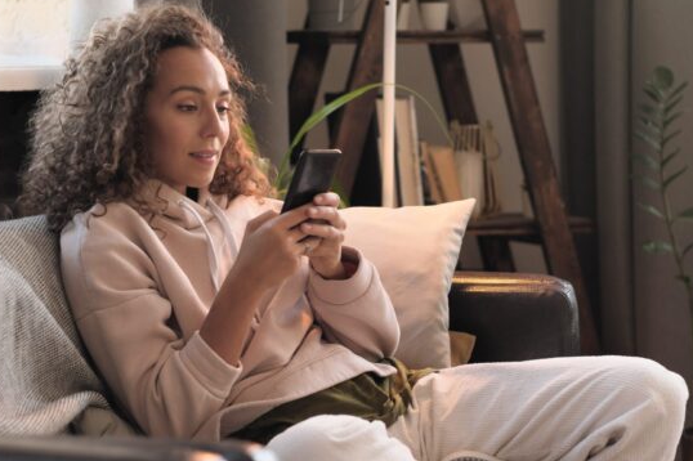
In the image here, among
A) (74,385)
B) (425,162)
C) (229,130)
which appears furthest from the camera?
(425,162)

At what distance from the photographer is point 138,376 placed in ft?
6.20

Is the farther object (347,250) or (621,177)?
(621,177)

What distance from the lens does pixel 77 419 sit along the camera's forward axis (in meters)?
1.87

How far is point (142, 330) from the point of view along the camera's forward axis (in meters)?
1.90

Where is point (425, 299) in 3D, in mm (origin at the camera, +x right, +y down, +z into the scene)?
(131, 114, 2336)

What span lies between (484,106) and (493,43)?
541 millimetres

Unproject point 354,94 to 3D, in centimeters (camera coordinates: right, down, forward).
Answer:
(2, -26, 273)

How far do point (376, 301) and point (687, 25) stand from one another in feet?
5.70

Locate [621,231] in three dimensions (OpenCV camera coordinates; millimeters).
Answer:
(704, 2, 3628)

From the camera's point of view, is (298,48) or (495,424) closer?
(495,424)

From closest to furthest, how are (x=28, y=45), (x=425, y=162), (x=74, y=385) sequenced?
(x=74, y=385) → (x=28, y=45) → (x=425, y=162)

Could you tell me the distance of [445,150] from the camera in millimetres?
3421

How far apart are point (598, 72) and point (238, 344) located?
79.0 inches

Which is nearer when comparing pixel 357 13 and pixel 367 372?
pixel 367 372

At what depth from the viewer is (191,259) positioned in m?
2.06

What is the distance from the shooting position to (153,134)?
2.11m

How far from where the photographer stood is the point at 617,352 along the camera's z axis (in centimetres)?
370

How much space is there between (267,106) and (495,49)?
2.02 feet

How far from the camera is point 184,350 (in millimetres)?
1876

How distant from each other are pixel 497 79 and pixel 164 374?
7.28ft

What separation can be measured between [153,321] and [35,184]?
0.38 meters

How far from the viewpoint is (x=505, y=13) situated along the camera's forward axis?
3.37 meters
